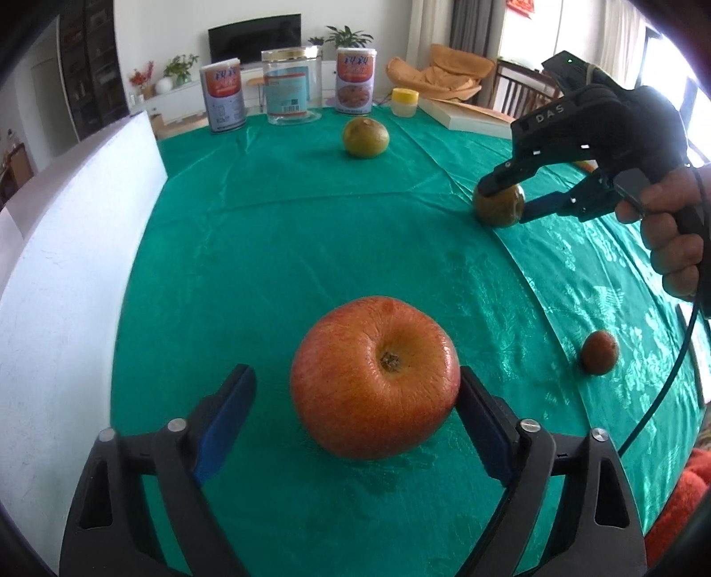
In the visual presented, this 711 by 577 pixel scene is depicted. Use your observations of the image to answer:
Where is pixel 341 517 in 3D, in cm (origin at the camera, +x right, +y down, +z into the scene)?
(-0.5, 10.2, 9.6)

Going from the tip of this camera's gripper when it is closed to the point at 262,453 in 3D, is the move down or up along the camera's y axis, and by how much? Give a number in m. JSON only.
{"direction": "down", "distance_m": 0.043}

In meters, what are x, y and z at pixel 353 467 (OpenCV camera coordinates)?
(0.001, 0.081, 0.111)

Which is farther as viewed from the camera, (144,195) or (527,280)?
(144,195)

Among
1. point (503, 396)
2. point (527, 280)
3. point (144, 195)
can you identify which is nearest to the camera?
point (503, 396)

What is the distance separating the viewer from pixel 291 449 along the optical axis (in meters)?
0.115

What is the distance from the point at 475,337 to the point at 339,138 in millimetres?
297

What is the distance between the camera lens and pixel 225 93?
29.6 cm

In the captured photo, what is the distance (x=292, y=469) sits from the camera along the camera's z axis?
0.357 feet

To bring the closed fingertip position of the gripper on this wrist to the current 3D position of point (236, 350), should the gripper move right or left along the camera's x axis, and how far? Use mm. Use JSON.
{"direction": "left", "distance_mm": 65}

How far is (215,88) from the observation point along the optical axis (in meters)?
0.284

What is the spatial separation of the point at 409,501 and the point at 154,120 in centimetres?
289.0

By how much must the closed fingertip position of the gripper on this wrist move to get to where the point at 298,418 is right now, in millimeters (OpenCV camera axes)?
(-26, 27, -6)

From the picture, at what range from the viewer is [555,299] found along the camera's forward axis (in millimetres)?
174

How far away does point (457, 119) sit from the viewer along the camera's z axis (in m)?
0.365

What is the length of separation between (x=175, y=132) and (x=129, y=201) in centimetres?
243.2

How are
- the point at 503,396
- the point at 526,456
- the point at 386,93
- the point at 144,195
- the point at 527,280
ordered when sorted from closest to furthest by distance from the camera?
the point at 526,456
the point at 503,396
the point at 527,280
the point at 144,195
the point at 386,93

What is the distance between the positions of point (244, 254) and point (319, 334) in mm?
120

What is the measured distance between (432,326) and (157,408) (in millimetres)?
152

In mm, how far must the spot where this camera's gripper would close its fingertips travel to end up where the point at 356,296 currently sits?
51

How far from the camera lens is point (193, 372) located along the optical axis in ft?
0.437

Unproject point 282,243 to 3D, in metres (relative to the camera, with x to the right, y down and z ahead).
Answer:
(-0.051, -0.038, 0.195)

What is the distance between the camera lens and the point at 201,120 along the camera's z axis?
5.682ft

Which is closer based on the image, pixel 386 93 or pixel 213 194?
pixel 213 194

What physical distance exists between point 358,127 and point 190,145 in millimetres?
273

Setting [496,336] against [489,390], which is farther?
[496,336]

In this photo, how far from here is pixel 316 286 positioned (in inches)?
6.81
